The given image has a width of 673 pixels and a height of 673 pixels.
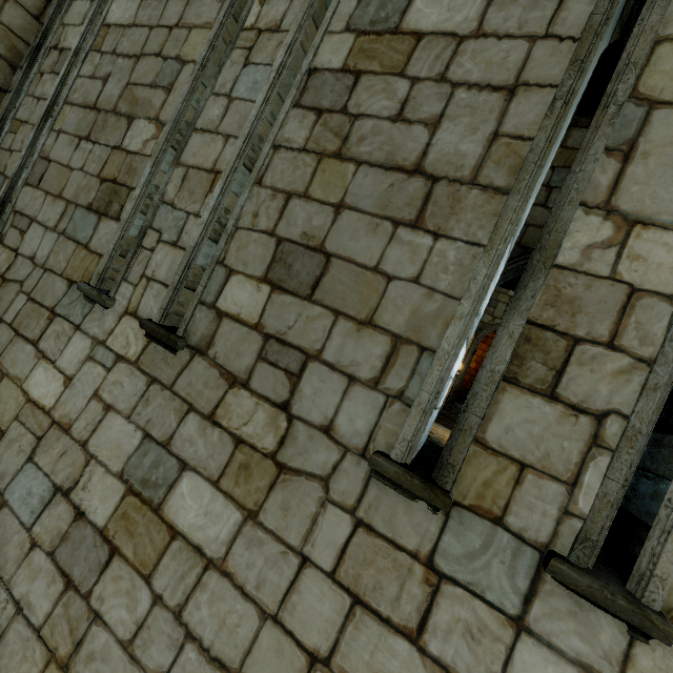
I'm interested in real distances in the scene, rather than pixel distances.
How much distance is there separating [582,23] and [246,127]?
243 centimetres

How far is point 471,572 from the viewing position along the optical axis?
68.2 inches

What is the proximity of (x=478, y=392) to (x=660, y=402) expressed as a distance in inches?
32.5

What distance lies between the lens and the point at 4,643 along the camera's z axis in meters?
2.29

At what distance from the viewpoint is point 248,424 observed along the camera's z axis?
2.35 m

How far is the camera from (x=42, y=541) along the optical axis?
2486 mm

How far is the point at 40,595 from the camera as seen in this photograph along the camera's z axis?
2.34 m

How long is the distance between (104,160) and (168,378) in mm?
2621

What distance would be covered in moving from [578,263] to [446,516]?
1573 mm

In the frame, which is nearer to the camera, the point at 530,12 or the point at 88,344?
the point at 530,12

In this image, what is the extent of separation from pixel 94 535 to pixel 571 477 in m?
3.06

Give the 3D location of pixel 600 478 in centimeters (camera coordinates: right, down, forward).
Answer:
(130, 70, 165)

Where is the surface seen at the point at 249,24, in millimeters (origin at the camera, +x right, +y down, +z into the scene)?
(-807, -2899, 3129)

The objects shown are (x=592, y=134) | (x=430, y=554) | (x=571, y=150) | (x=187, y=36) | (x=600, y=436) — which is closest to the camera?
(x=600, y=436)

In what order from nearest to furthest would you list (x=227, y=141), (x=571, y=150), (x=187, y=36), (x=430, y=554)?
(x=430, y=554)
(x=227, y=141)
(x=187, y=36)
(x=571, y=150)

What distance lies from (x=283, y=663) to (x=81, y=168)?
4.75 meters

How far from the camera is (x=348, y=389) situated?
219cm

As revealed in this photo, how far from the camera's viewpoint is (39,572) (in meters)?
2.41

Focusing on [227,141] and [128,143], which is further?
[128,143]

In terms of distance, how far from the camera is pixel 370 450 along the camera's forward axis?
6.76ft

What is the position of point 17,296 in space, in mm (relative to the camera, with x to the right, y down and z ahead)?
(-3370, -427, 3553)

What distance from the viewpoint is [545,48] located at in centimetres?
213

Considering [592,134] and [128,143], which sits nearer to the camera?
[592,134]
